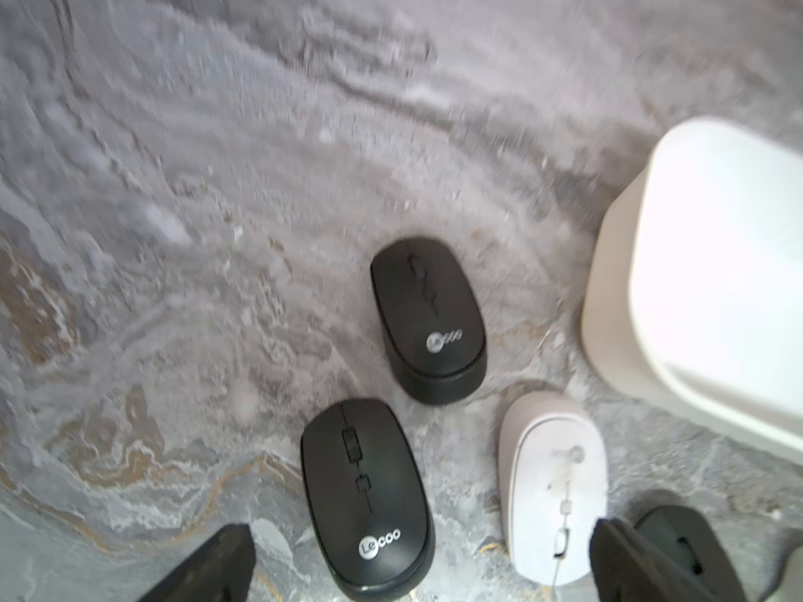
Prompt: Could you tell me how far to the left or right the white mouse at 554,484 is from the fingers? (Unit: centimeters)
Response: My estimate is 6.8 centimeters to the right.

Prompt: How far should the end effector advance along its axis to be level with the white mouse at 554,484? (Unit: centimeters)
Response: Roughly 7.0 centimeters.

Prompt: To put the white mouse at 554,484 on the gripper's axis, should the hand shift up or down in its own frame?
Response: In the gripper's frame, the vertical direction toward the white mouse at 554,484 is down.

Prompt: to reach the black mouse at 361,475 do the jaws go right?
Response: nope

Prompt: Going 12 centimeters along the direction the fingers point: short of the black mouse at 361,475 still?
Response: nope

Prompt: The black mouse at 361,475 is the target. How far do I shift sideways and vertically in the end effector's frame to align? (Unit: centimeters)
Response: Move the gripper 3.0 centimeters to the left and 5.2 centimeters down.

